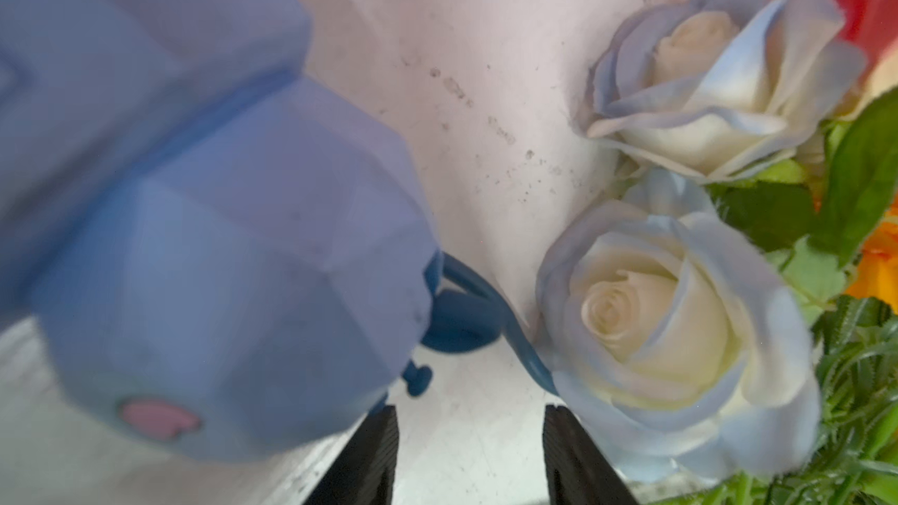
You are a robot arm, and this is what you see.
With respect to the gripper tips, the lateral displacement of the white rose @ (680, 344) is 5.6 centimetres right.
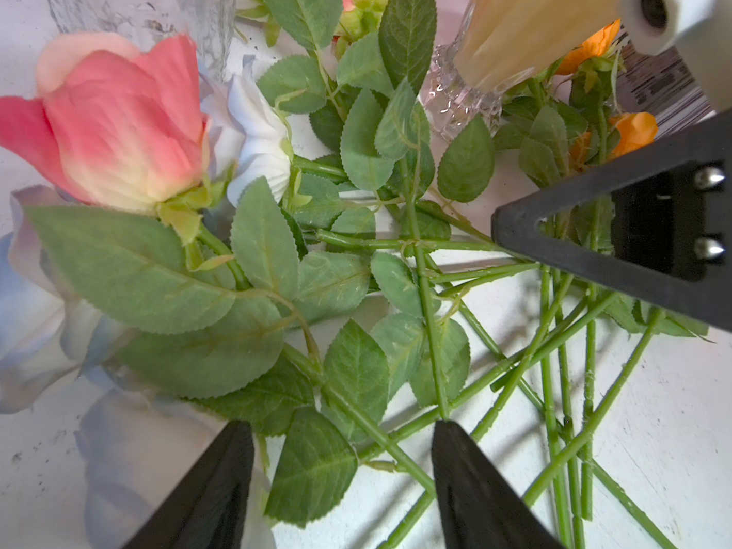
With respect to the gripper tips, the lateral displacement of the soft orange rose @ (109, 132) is 6.9 centimetres left.
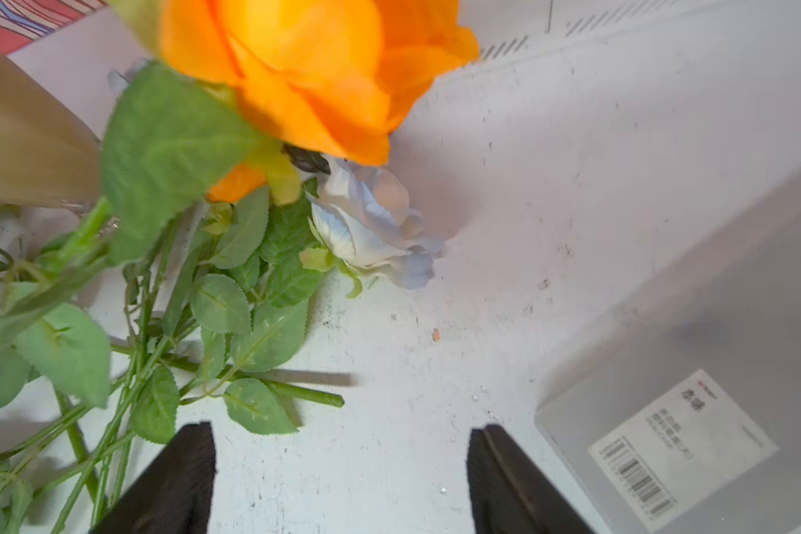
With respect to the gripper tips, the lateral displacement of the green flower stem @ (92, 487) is 18.2 centimetres left.
